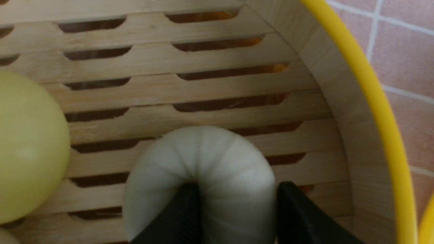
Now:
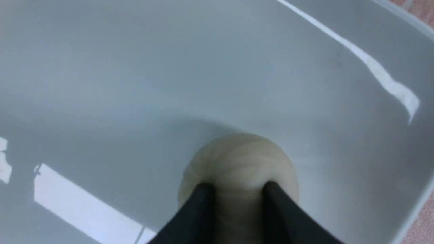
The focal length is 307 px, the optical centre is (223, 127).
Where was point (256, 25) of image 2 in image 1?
out of view
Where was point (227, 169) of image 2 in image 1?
moved
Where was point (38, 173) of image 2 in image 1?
out of view
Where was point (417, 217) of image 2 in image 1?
out of view
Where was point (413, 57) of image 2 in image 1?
out of view
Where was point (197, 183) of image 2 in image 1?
on the gripper
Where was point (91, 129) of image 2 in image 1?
out of view
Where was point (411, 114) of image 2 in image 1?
out of view
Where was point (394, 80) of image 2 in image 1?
out of view
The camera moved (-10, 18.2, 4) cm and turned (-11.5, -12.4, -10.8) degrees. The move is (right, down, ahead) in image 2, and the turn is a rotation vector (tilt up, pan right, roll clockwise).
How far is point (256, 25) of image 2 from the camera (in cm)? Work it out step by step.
In image 1: out of view, so can't triangulate
Depth ≈ 15.3 cm
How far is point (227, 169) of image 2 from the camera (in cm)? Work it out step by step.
In image 1: it moved, so can't triangulate
Depth ≈ 11.0 cm
